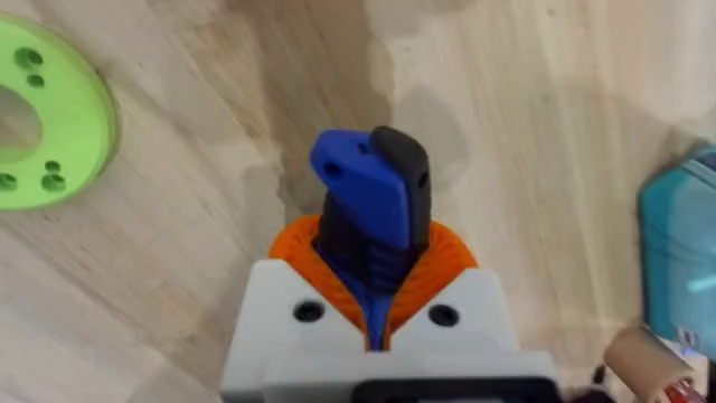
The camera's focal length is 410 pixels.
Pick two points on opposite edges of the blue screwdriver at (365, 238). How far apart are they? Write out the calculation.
Real size ≈ 4.8 cm
Edge pixels: (313, 241), (428, 236)
Size in the image = √((428 - 313)² + (241 - 236)²) = 115 px
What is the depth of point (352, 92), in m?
0.23
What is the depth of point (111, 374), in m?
0.28
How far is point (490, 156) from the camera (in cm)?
27.9
